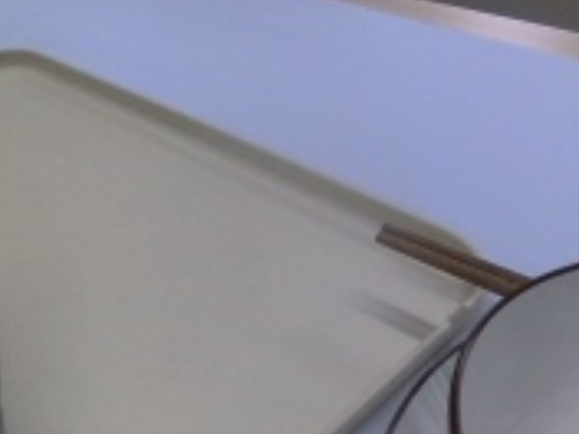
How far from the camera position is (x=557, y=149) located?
0.374 meters

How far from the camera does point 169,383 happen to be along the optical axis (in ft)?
0.791

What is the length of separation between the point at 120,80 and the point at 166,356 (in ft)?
0.870

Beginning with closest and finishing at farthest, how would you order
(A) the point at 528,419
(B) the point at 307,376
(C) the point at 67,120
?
(A) the point at 528,419, (B) the point at 307,376, (C) the point at 67,120

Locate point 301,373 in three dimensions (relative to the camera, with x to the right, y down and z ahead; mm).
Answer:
(4, 54, 243)

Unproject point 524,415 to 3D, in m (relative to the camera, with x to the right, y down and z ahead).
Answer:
(0.054, 0.046, 0.163)

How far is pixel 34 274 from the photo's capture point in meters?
0.294

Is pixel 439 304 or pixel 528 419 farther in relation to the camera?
pixel 439 304

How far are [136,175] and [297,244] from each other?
0.102 m

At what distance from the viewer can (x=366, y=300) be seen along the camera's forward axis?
0.274m

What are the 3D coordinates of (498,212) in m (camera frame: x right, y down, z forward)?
(0.094, -0.002, 0.328)

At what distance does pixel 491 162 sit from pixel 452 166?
20 mm

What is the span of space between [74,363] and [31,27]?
1.271 feet

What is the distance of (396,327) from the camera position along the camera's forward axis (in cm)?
26.1

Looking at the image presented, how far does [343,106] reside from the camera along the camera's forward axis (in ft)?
1.388

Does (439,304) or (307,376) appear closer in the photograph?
(307,376)

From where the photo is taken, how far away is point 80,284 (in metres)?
0.287

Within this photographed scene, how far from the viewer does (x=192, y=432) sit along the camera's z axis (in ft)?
0.730

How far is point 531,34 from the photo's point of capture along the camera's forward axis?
582mm

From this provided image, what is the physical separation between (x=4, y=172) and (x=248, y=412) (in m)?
0.210

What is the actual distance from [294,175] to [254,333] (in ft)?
0.338

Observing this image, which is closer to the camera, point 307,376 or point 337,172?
point 307,376

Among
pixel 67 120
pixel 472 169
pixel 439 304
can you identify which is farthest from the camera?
pixel 67 120
